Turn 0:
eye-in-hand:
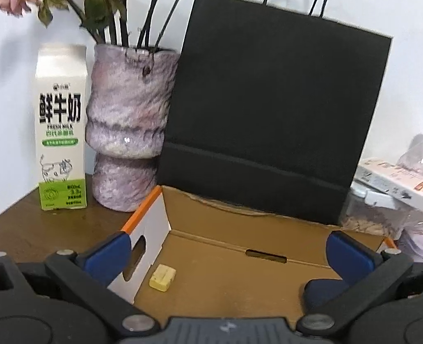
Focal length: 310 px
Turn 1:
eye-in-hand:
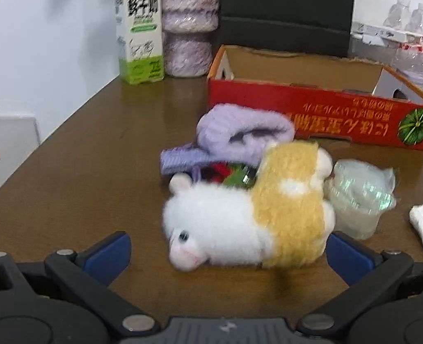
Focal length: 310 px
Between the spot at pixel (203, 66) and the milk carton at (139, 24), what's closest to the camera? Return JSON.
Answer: {"value": "milk carton at (139, 24)"}
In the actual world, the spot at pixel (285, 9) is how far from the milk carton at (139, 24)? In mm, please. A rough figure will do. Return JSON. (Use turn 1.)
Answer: {"value_mm": 272}
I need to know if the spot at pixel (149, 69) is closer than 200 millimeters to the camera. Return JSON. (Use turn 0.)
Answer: {"value": false}
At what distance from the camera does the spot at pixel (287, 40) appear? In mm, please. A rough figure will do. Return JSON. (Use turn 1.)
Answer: {"value_mm": 533}
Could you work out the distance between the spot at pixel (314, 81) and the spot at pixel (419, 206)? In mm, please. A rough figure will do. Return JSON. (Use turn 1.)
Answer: {"value_mm": 374}
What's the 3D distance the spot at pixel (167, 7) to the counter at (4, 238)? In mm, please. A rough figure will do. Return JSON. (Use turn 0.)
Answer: {"value_mm": 421}
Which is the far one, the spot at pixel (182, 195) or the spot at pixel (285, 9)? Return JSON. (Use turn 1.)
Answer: {"value": "spot at pixel (285, 9)"}
